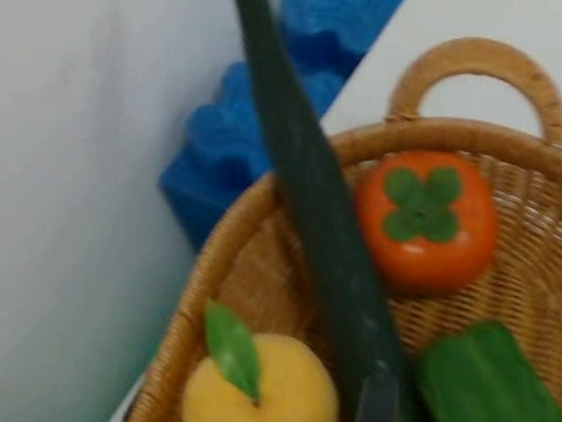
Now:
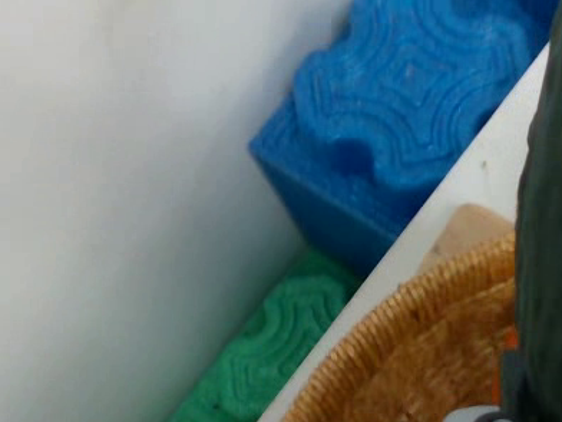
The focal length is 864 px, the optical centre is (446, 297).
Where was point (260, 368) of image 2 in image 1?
hidden
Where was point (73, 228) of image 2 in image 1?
[38, 231]
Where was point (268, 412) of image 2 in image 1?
hidden
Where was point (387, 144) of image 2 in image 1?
[258, 156]
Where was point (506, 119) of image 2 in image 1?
[332, 118]
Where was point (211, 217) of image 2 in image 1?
[134, 236]
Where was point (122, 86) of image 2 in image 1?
[70, 126]
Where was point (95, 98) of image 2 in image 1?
[53, 132]
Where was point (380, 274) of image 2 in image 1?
hidden
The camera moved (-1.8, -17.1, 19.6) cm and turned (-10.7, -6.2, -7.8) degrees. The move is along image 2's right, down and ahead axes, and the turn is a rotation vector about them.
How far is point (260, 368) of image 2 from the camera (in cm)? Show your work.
In image 1: hidden, so can't triangulate
Depth by eye ~ 61.2 cm
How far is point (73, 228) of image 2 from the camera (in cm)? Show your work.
In image 1: (38, 231)
Lens distortion: small
Corrected for the turn = (38, 231) rotated by (10.7, 6.2, 7.8) degrees = (158, 22)
Disparity in y = 22 - 228 = -206 px
Pixels from centre = 22 - 297 = -275 px
Depth = (focal length * move down - pixels from centre * move ahead) / disparity = (864 * (-17.1) - (-275) * 19.6) / (-206) = (-14774.4 - (-5390)) / (-206) = -9384.4 / (-206) = 45.6 cm
